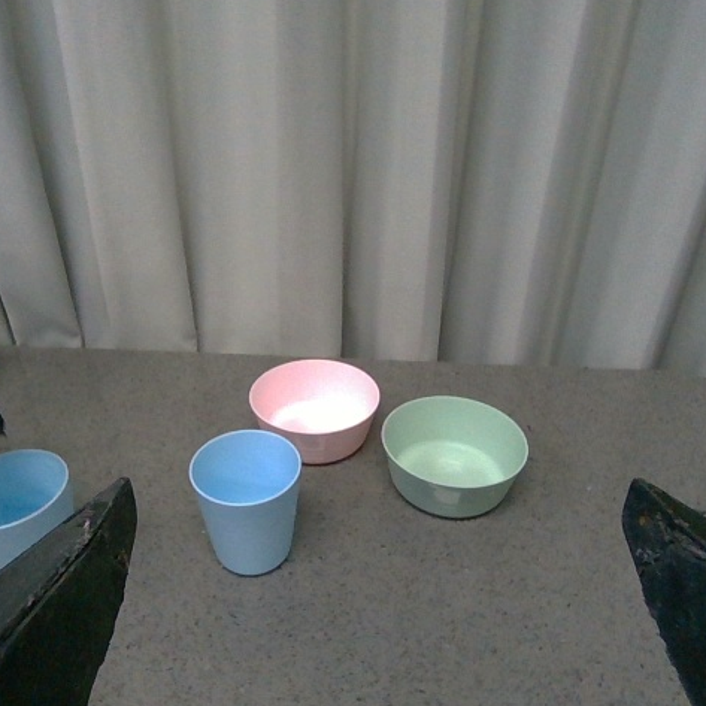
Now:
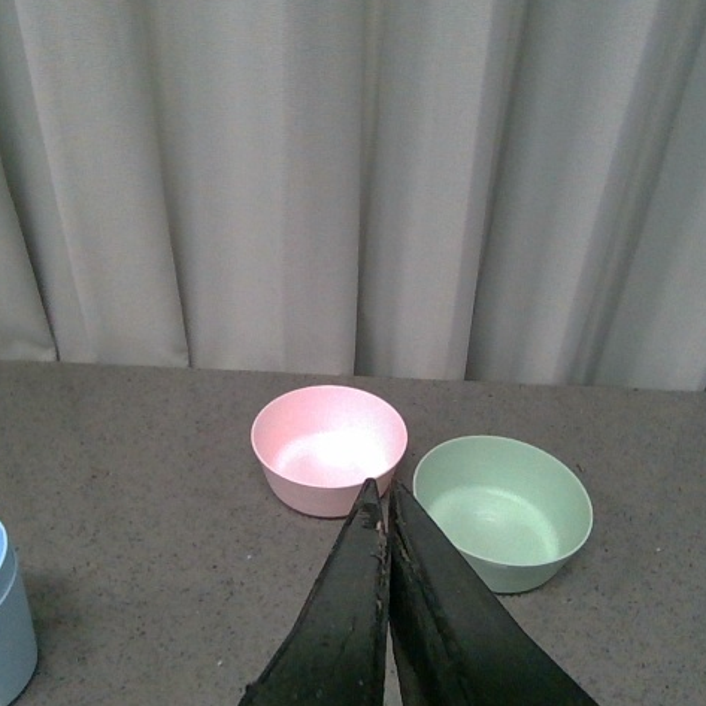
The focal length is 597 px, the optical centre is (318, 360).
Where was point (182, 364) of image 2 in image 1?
[192, 349]
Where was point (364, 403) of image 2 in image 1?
[344, 372]
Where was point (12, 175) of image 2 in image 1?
[50, 186]
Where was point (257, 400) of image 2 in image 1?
[255, 375]
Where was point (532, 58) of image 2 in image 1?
[483, 85]
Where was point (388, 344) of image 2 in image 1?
[370, 330]
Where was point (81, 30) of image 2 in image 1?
[112, 67]
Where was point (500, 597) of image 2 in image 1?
[453, 521]
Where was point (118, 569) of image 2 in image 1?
[139, 501]
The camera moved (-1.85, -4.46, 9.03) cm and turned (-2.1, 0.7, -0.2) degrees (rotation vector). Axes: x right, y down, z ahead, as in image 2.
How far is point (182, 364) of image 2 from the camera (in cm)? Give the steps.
Match in image 1: (192, 349)
Lens distortion: small
Without the rotation = (192, 349) rotated by (2.1, -0.7, 0.2) degrees = (184, 327)
Shift in y = 327 - 364 = -37 px
Pixels from centre = 327 - 360 = -33 px
Depth = (focal length * move down - pixels from centre * move ahead) / shift = (597 * (-4.46) - (-33) * 9.03) / (-37) = (-2662.62 - (-297.99)) / (-37) = -2364.63 / (-37) = 63.9 cm
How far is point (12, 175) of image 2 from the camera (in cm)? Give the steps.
Match in image 1: (50, 186)
Lens distortion: small
Without the rotation = (50, 186) rotated by (2.1, -0.7, 0.2) degrees = (39, 160)
Shift in x = 39 - 12 = 27 px
Pixels from centre = 39 - 318 = -279 px
Depth = (focal length * move right - pixels from centre * move ahead) / shift = (597 * (-1.85) - (-279) * 9.03) / 27 = (-1104.45 - (-2519.37)) / 27 = 1414.92 / 27 = 52.4 cm
